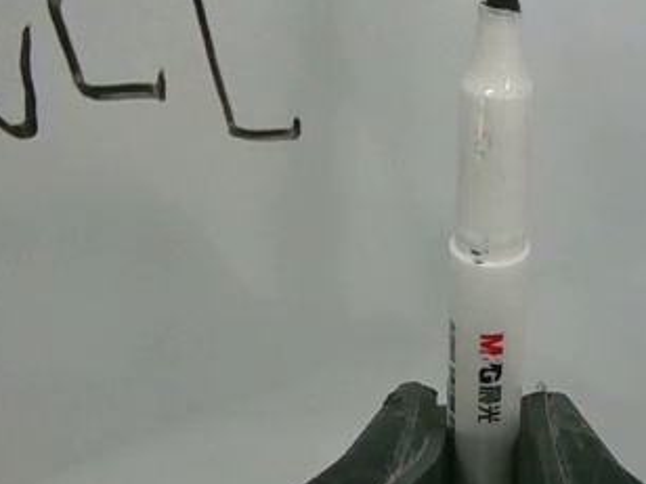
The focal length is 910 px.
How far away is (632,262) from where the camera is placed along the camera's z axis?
0.17 m

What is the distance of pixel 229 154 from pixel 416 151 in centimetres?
3.0

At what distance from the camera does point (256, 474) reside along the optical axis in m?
0.22

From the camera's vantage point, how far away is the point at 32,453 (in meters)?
0.21

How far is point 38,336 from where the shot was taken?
0.18 metres

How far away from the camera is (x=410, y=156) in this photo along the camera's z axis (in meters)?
0.15

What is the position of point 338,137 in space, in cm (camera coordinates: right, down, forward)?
(0.3, -1.7, 14.9)

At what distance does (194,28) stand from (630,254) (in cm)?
8.6

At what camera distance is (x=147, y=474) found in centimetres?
22.0

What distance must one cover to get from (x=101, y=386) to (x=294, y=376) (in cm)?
3.9

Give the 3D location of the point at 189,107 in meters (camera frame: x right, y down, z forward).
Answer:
(-0.019, -0.020, 0.146)

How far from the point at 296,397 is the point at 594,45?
0.327ft

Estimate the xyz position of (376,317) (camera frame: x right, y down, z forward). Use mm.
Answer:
(11, 15, 178)

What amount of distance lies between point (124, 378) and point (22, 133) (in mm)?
61

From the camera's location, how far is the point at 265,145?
15.1 centimetres

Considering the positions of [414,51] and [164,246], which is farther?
[164,246]

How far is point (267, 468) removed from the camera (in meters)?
0.22

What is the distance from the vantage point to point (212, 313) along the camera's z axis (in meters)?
0.18

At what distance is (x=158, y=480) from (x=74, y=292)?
6.6cm
